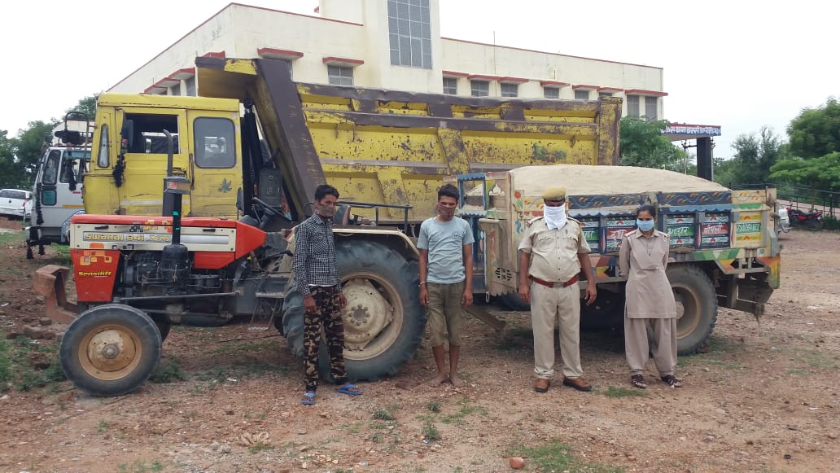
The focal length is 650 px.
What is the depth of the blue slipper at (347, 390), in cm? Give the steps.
Opposite edges: (337, 385), (362, 392)
True span across the view ≈ 19.8 cm
Apparent span = √((362 − 337)² + (392 − 385)²) = 26 px
Depth = focal length × true span / apparent span = 650 × 19.8 / 26 = 495.0 cm
